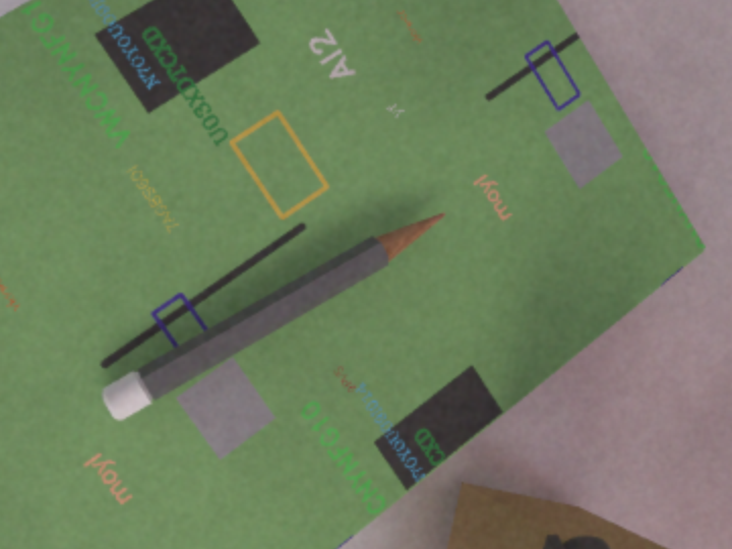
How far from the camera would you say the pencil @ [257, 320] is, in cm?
17 cm from the camera.
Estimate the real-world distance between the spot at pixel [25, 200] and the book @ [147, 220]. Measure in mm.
It's about 30 mm.
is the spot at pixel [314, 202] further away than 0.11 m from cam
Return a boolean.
true
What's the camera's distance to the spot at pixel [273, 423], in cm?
18 cm or so.
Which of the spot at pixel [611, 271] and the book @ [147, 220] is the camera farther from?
The spot at pixel [611, 271] is the farther one.
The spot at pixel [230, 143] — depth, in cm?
About 18 cm.
